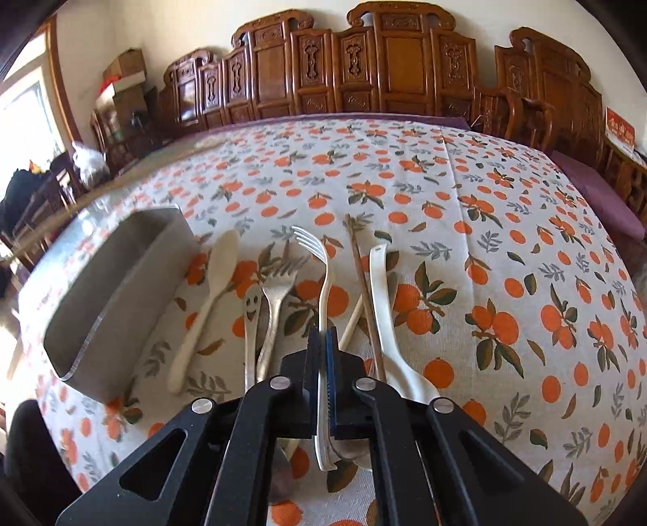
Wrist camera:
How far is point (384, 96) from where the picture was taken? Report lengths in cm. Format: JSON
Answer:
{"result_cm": 93.1}
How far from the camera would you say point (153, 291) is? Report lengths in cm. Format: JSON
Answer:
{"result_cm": 18.6}
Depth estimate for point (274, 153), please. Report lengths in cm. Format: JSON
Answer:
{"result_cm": 41.7}
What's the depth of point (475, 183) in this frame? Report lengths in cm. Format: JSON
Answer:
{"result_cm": 27.9}
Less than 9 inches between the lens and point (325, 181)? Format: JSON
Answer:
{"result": false}
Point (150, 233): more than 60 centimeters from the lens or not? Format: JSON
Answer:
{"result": false}
